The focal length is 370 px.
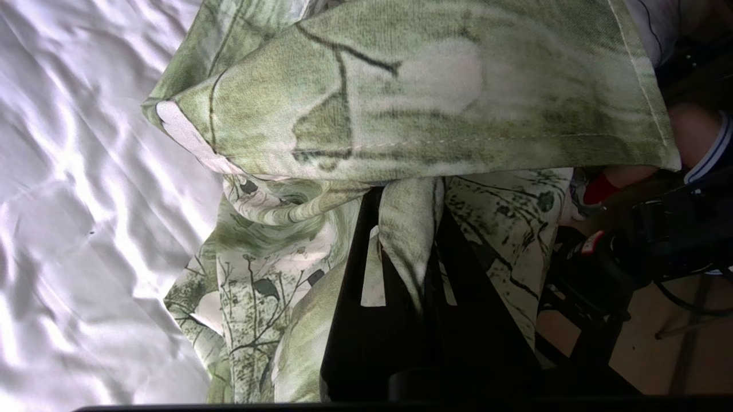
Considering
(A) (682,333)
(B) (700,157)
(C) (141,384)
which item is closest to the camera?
(C) (141,384)

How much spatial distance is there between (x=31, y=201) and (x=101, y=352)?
153mm

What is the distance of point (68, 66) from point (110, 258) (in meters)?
0.210

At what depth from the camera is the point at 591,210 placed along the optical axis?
1.356 m

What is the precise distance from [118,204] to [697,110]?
135.4 cm

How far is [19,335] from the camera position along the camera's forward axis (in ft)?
0.944

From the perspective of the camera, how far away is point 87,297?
31.0 cm

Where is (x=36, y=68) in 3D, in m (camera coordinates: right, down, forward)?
(-0.321, -0.143, 0.363)

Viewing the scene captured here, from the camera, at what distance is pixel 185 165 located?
0.380m

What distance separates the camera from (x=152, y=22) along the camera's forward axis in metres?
0.424

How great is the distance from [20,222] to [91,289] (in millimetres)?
88

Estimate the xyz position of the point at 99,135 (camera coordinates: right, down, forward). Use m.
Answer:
(-0.258, -0.076, 0.361)

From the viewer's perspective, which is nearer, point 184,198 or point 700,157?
point 184,198

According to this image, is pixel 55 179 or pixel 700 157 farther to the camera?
pixel 700 157

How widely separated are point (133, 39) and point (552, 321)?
2.087ft

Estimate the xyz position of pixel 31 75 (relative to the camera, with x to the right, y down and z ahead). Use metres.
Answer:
(-0.322, -0.134, 0.359)

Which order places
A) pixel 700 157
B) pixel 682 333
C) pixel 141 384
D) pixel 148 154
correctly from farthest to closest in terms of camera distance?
pixel 682 333 > pixel 700 157 > pixel 148 154 > pixel 141 384

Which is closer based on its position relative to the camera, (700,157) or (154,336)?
(154,336)

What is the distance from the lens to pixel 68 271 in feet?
1.034

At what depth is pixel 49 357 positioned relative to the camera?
28.7 cm

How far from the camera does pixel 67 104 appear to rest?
0.362 metres

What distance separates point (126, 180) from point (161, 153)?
0.137 ft

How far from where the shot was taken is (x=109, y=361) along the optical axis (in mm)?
295
